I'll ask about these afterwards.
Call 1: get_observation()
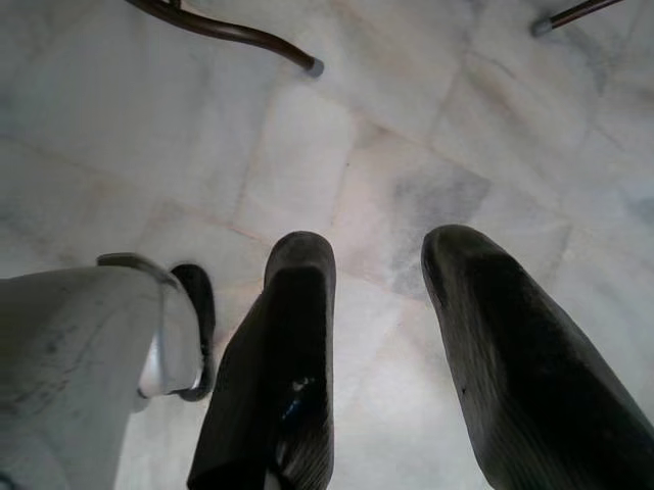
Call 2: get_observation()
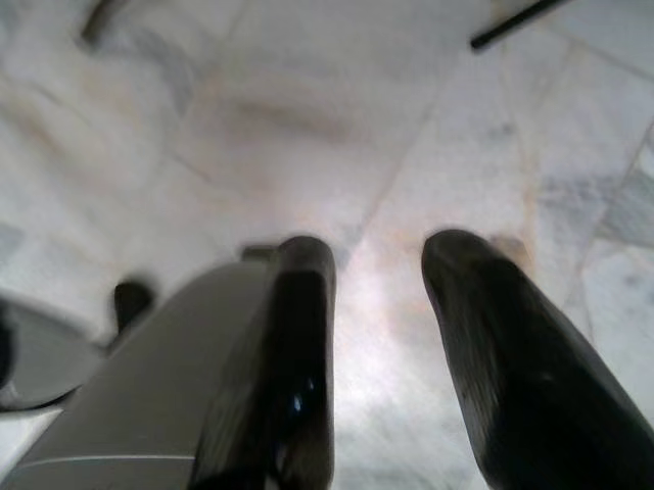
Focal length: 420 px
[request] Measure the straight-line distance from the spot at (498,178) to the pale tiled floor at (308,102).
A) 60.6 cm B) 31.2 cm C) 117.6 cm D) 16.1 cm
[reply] B
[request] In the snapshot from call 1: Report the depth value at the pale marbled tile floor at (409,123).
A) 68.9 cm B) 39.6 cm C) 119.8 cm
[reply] A
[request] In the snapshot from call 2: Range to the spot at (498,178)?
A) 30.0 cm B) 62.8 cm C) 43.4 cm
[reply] B
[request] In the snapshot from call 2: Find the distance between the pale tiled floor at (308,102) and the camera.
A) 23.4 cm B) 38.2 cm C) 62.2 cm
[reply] C
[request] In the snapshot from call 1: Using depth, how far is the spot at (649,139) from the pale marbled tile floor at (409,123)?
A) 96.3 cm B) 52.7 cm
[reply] B
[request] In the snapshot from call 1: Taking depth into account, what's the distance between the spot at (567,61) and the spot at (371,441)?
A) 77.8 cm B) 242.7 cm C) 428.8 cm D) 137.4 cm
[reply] A
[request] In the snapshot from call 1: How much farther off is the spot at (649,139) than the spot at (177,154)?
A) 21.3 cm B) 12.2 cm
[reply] A
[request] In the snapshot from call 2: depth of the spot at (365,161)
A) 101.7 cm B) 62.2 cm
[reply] B
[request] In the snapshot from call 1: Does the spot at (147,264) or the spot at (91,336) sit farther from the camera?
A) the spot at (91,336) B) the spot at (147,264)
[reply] B
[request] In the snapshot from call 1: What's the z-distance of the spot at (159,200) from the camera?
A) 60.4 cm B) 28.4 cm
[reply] A
